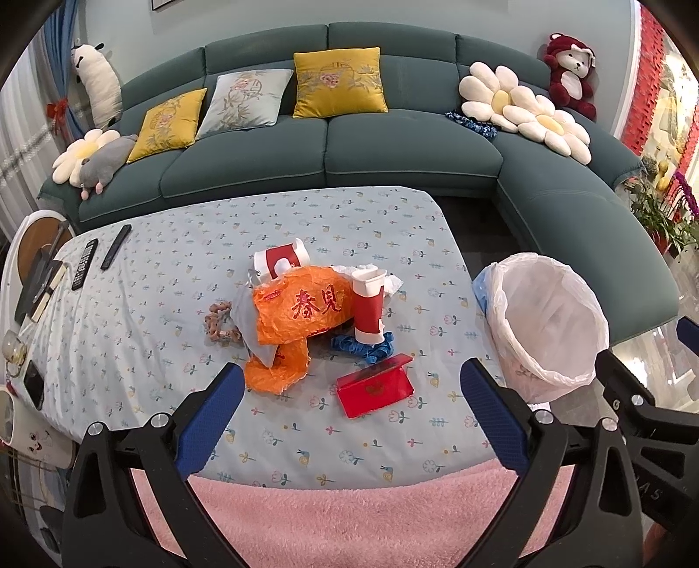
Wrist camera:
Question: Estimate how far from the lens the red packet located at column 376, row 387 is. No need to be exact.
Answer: 0.31 m

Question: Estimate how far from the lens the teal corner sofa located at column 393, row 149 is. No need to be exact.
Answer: 0.86 m

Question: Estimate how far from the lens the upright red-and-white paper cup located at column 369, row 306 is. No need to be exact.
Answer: 0.30 m

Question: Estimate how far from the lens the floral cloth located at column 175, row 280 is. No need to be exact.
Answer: 0.43 m

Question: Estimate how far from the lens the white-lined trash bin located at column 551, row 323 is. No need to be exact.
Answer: 0.44 m

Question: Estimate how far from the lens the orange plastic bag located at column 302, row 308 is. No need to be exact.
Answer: 0.30 m

